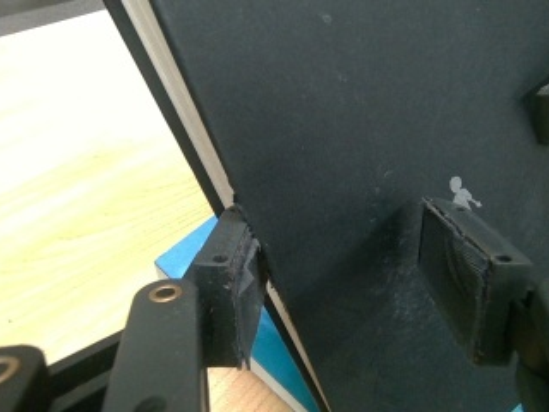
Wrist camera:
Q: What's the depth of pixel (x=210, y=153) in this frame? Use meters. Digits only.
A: 0.09
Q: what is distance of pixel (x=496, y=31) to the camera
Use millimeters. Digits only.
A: 100
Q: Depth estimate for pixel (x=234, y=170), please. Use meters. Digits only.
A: 0.08
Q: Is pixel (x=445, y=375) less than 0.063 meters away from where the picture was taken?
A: no
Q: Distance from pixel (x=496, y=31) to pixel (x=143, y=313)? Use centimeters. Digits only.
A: 11
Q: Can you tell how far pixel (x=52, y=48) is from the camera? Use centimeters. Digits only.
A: 37
